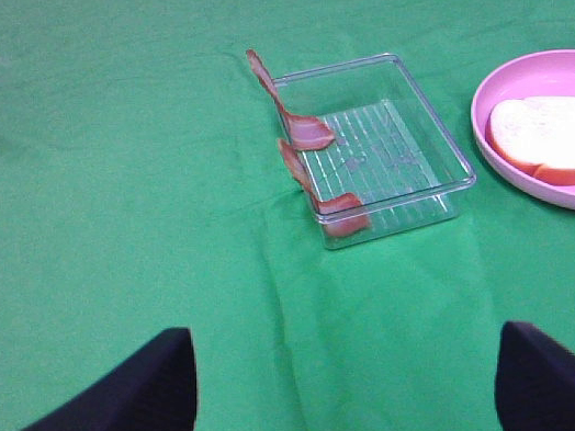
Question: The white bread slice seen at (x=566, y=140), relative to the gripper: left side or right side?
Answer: Right

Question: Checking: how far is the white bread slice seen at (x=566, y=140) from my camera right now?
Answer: 48.3 cm

